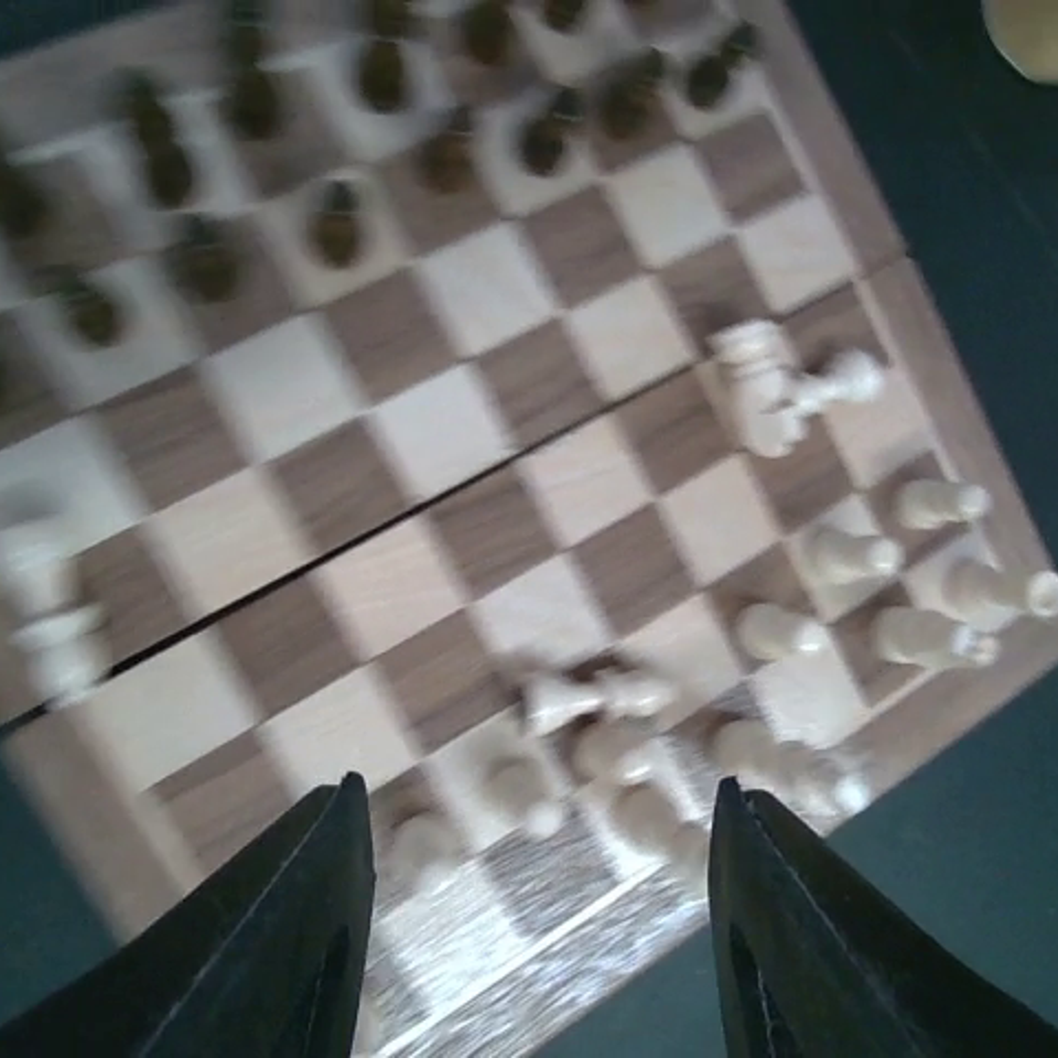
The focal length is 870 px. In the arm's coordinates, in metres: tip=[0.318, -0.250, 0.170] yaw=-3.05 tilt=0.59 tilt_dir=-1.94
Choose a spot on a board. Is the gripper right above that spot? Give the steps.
Board: pixel (426, 472)
Spot straight below the gripper: (400, 697)
Error right in the image ≈ 0.005 m
Error up in the image ≈ 0.059 m
Image right, in the arm's axes = (cos(yaw), sin(yaw)) = (cos(-3.05), sin(-3.05)) = (-0.996, -0.091)
Image up, in the arm's axes = (-sin(yaw), cos(yaw)) = (0.091, -0.996)
Move = error right × image right + error up × image up = 0.005 × (-0.996, -0.091) + 0.059 × (0.091, -0.996) = (0.000, -0.059) m
New position = tip + move = (0.318, -0.250) + (0.000, -0.059) = (0.318, -0.309) m
Distance to move = √(0.000² + (-0.059)²) = 0.059 m
Lined up (within 0.02 m)? 0.059 ≥ 0.02, so no
